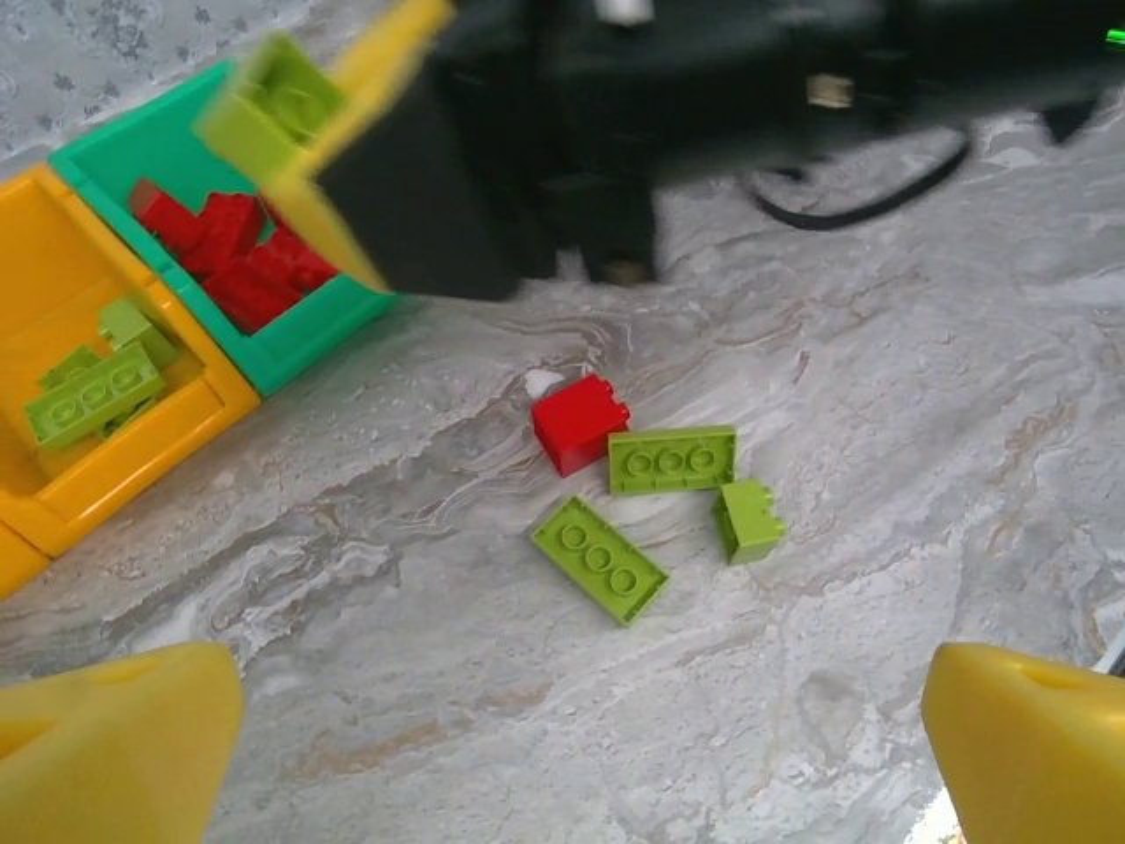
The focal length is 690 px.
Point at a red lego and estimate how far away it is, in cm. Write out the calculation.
Position in the image: (577, 422)
Opposite edges: (540, 443), (622, 403)
Size in the image = sqrt((622 - 540)^2 + (443 - 403)^2) = 91 px
Real size ≈ 4.6 cm
Depth = focal length * real size / size in the image = 690 * 4.6 / 91 = 34.9 cm
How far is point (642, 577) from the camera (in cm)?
33.1
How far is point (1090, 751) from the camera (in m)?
0.06
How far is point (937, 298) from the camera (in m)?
0.41
